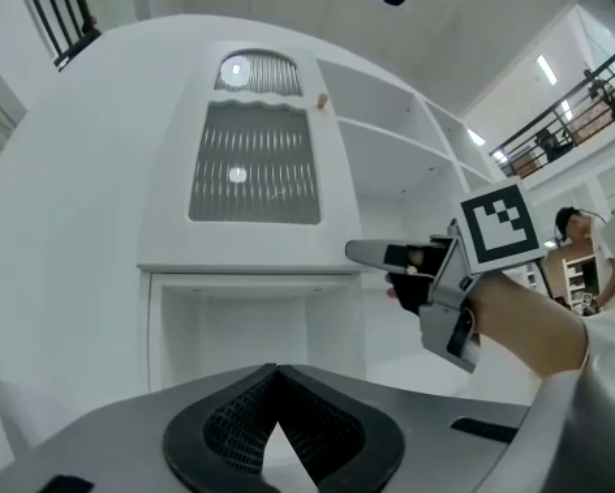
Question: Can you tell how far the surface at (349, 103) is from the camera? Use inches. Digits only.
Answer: 25.1

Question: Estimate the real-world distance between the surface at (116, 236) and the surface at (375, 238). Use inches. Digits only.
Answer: 29.5

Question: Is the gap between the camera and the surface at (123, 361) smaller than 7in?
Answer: No.

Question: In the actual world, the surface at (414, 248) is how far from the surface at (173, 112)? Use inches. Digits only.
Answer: 15.7

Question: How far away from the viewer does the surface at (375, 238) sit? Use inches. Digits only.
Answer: 24.5

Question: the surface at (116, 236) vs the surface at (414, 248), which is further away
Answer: surface at (116, 236)

